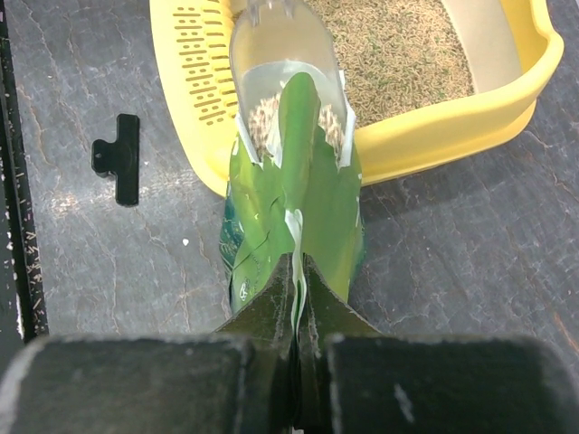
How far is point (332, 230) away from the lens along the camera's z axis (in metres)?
0.180

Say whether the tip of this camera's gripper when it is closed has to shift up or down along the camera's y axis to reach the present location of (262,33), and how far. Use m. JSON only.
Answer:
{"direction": "up", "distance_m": 0.126}

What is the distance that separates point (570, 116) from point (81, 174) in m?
0.585

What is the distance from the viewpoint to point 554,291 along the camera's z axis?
17.15 inches

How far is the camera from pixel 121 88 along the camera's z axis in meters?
0.447

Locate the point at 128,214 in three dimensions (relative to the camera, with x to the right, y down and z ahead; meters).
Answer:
(-0.173, -0.002, 0.424)

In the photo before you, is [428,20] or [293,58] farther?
[428,20]

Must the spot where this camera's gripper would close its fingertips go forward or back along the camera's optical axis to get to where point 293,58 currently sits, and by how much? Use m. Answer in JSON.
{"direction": "forward", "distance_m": 0.081}

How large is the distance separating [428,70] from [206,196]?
29.9cm

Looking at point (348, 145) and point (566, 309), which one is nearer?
point (348, 145)

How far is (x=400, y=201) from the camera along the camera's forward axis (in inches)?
17.45

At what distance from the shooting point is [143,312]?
0.408m

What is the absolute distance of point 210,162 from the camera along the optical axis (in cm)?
34.2

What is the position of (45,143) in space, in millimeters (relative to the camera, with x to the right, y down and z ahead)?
(-267, -81, 433)

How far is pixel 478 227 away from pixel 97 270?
42.3cm

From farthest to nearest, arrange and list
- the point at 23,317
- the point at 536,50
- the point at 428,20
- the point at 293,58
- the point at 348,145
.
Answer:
1. the point at 428,20
2. the point at 23,317
3. the point at 536,50
4. the point at 293,58
5. the point at 348,145

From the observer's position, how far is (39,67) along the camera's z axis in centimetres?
44.6

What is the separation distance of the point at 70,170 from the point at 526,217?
20.53 inches

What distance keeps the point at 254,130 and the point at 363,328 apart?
0.159 m

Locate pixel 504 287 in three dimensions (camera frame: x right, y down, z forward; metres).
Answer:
(0.245, 0.081, 0.433)

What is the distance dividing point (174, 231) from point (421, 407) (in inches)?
16.37

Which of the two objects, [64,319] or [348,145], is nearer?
[348,145]

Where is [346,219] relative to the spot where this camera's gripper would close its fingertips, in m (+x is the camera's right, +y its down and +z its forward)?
(0.026, -0.017, 0.044)

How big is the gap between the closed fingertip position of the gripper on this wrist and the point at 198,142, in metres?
0.230

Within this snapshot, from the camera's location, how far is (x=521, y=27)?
14.03 inches

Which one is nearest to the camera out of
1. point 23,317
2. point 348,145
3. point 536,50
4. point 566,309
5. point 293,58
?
point 348,145

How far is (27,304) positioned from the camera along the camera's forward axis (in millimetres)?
405
